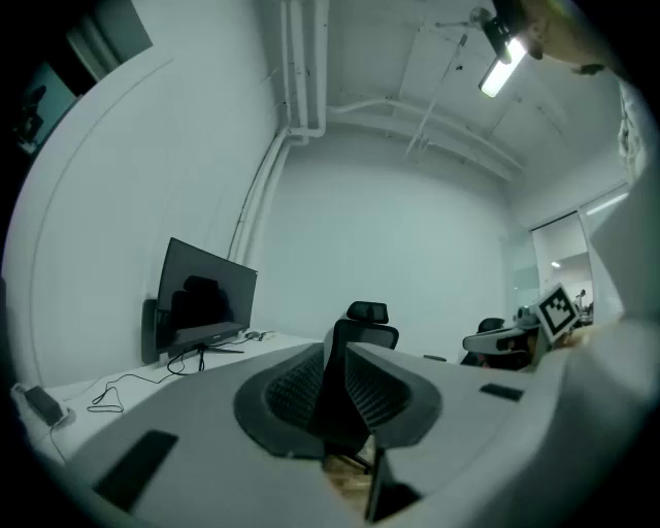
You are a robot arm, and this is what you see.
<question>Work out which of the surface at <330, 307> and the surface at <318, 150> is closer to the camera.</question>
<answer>the surface at <330, 307></answer>
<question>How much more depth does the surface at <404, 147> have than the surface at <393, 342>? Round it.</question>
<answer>0.9 metres</answer>
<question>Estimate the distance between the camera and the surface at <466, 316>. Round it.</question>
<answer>1.4 metres</answer>
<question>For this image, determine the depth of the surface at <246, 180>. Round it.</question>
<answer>1.1 metres</answer>
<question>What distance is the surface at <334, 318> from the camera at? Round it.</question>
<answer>1.3 metres</answer>
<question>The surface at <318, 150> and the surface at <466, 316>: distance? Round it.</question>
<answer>2.8 metres</answer>
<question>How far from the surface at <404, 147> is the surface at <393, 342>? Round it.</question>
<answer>2.6 metres</answer>
